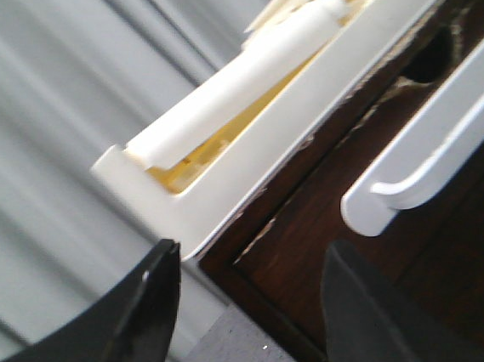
Question: If the gripper moves 23 cm in the direction it points, is it still short of the white tray at (235, 193), or not? Yes or no?
Answer: no

Question: Report the distance the drawer at (310, 244) lies ahead of the fingertips along the gripper's heading. Roughly is fine. Use a full sentence.
Answer: In the gripper's forward direction, the gap from the tips to the drawer at (310, 244) measures 9 cm.

Question: Left or right of the gripper: the drawer at (310, 244)? Use a full sentence.
Answer: Relative to the gripper, the drawer at (310, 244) is on the right.

